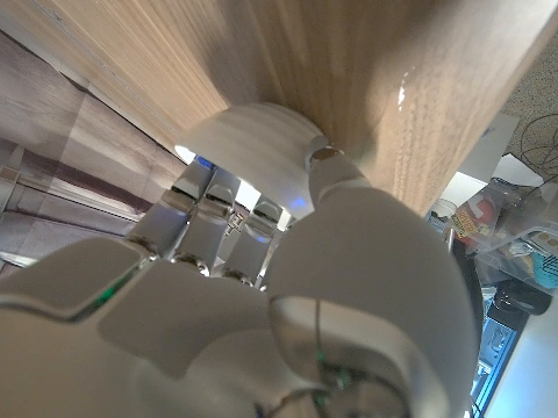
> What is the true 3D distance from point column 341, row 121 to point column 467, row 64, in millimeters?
about 74 millimeters
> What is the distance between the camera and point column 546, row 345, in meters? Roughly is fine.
about 1.54 meters
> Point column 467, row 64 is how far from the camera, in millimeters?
about 91 millimeters
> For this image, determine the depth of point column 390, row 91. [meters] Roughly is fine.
about 0.12 meters
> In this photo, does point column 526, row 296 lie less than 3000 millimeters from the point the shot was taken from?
yes
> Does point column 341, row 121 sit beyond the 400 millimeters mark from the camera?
no
